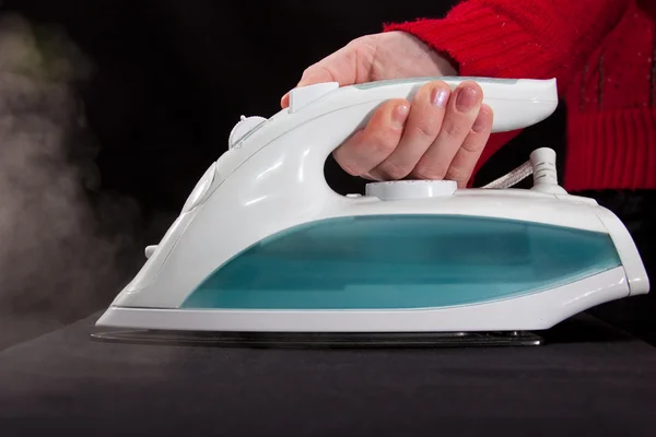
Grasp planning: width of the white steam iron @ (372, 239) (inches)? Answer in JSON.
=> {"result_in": 5.2}
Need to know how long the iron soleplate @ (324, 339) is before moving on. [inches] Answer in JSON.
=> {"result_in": 9.1}
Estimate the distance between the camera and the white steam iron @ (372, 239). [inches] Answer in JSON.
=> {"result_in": 20.1}
